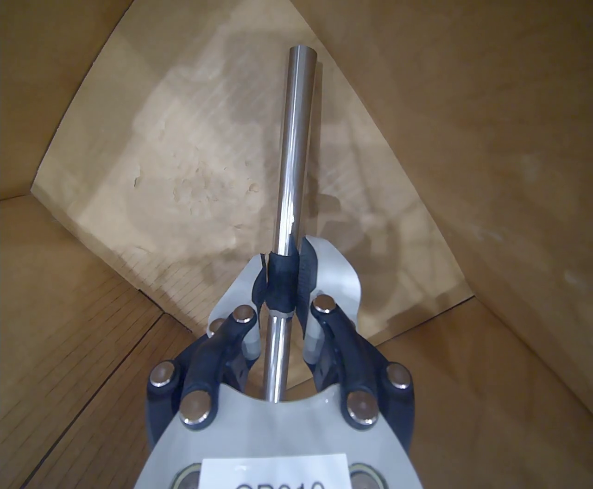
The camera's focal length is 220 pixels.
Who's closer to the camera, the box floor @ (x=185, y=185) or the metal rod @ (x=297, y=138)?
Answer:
The metal rod.
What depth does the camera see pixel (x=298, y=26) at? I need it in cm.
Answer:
About 11.1 centimeters.
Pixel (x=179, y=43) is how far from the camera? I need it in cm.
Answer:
About 11.9 centimeters.
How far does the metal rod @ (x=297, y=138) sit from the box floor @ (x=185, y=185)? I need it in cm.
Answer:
About 8.7 centimeters.
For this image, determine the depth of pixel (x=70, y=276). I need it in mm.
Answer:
About 154 millimeters.
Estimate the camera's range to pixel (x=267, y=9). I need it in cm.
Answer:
About 10.9 centimeters.
